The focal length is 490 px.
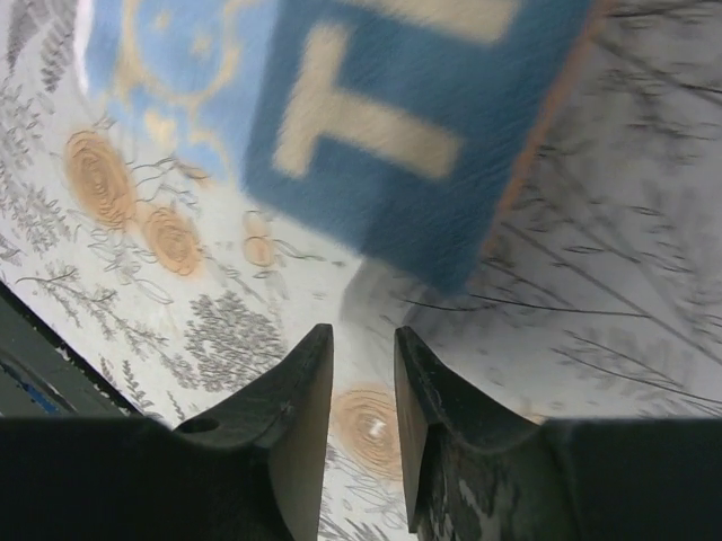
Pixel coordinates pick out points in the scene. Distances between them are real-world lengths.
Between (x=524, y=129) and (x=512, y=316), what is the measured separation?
0.162 ft

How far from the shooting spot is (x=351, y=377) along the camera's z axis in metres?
0.17

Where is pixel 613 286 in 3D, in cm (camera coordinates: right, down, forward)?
(6.1, 0.4, 11.7)

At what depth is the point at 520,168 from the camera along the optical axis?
0.382ft

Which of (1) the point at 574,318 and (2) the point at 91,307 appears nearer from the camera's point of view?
(1) the point at 574,318

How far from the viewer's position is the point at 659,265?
0.11 meters

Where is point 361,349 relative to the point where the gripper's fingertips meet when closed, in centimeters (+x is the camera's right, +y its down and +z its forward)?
(0.0, 0.7, 1.4)

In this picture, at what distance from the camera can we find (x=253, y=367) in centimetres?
19.4

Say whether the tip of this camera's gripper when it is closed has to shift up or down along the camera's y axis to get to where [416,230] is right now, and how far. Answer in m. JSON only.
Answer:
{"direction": "up", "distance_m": 0.030}

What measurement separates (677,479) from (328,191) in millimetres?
123

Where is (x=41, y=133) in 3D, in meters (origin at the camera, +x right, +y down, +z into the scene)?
(-0.132, -0.056, 0.201)

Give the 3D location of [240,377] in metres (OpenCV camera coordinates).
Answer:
(-0.049, 0.044, 0.200)

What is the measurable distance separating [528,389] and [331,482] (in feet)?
0.33

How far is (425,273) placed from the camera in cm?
13.9

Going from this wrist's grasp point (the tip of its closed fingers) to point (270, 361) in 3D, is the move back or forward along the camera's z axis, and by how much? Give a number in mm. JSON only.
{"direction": "forward", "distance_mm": 38}

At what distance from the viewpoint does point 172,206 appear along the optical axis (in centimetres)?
18.1

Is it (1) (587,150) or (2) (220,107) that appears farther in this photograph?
(2) (220,107)

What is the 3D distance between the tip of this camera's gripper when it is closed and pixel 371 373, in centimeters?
2.3

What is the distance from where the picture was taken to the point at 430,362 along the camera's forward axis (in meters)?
0.11

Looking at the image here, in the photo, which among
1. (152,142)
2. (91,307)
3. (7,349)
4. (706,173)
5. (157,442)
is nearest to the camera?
(157,442)

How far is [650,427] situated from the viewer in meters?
0.03

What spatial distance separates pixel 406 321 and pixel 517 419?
0.07 m

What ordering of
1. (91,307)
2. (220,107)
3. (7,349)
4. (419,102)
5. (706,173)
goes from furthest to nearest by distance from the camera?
(7,349) → (91,307) → (220,107) → (419,102) → (706,173)

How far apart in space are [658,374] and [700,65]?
0.234 feet

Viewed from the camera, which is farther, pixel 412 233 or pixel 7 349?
pixel 7 349

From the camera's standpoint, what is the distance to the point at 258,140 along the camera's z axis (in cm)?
15.0

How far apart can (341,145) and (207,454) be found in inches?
4.18
